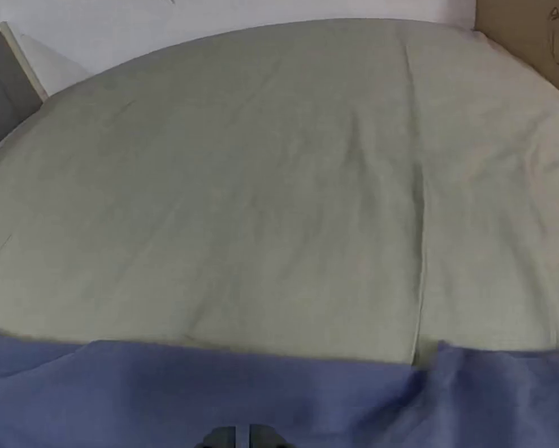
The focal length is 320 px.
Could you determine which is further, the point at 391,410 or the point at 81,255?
the point at 81,255

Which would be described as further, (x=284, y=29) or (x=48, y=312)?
(x=284, y=29)

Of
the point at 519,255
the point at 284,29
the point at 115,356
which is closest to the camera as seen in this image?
the point at 115,356

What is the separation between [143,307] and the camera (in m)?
0.22

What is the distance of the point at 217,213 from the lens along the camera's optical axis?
277 millimetres

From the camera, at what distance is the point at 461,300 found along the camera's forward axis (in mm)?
190

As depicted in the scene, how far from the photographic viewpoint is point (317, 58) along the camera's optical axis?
550mm

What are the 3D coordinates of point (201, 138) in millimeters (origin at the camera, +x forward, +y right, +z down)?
(383, -92, -108)

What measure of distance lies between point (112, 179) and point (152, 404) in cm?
29.1

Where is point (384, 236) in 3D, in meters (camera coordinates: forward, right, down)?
(0.236, 0.078, 0.007)

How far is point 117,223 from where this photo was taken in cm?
29.4

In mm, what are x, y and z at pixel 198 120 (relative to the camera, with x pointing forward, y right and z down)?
(424, -107, -145)

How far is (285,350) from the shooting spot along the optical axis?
0.594ft

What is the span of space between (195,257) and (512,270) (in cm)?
24.4

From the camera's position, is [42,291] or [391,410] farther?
[42,291]

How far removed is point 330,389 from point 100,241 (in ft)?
0.82

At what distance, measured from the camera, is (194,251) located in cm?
25.0

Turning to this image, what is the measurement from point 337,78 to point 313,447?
1.560 feet

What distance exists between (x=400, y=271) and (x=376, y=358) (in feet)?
0.22

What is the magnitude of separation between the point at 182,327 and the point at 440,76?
524 millimetres

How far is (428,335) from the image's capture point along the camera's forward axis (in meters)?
0.18

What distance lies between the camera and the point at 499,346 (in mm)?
164

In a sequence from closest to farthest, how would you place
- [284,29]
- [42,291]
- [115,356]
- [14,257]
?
[115,356], [42,291], [14,257], [284,29]
